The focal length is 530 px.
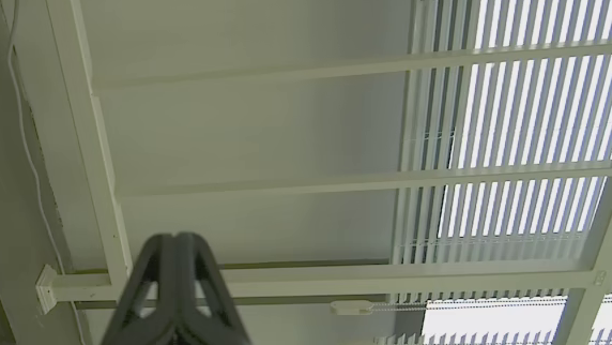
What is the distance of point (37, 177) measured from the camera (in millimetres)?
882

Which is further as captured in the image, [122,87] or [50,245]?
[50,245]

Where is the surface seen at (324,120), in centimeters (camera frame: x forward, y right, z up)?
(95.3, 2.8, 8.9)

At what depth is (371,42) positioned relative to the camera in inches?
35.87

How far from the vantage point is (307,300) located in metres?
1.15

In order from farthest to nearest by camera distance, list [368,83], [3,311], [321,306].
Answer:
[321,306] → [368,83] → [3,311]

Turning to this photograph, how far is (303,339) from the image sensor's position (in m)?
1.19

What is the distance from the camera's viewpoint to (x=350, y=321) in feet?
3.78

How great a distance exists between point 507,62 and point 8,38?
2.641ft

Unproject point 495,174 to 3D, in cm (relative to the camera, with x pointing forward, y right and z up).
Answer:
(93.3, 28.8, -0.5)

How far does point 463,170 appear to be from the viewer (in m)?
0.94

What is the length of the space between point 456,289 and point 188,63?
23.73 inches

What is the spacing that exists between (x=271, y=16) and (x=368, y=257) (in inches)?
19.37

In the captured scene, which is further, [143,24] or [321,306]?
[321,306]

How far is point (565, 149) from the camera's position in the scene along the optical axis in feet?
3.15

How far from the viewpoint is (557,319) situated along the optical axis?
1.14 m

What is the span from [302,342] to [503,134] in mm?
588

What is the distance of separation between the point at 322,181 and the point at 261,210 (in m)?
0.18

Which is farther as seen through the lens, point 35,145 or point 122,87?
point 35,145

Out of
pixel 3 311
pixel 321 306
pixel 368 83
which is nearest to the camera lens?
pixel 3 311

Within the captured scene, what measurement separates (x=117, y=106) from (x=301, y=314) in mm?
607

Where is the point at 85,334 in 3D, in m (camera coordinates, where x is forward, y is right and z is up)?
(1.129, -0.507, -0.382)

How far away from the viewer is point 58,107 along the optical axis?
3.126 ft
